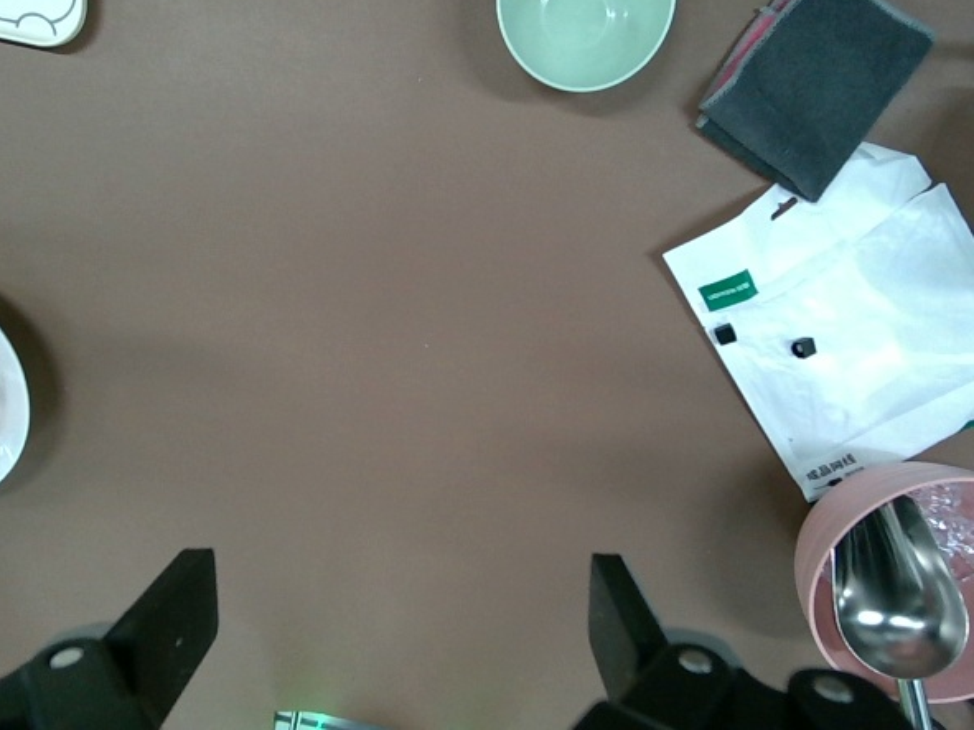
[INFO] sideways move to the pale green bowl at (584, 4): 11 centimeters to the right
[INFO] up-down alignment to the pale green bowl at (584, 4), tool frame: 27 centimeters up
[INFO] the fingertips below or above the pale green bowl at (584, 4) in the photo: below
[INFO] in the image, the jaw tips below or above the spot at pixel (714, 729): above
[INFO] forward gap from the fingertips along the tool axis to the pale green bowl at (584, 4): 33 centimeters
